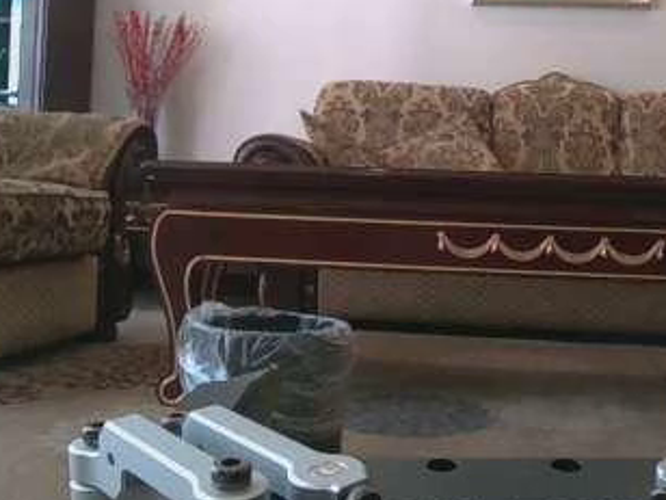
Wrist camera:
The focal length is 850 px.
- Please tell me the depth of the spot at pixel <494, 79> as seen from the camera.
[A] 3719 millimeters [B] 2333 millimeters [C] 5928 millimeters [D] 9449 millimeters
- A
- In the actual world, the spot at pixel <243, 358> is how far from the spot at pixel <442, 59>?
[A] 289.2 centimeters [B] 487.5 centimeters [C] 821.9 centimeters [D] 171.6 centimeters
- A
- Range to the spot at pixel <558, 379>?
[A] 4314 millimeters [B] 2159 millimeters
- B
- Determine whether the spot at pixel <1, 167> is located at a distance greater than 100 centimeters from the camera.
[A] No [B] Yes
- B
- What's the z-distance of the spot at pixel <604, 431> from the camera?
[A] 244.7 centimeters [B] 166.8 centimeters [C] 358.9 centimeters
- B
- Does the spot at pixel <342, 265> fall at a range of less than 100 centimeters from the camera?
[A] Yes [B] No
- B
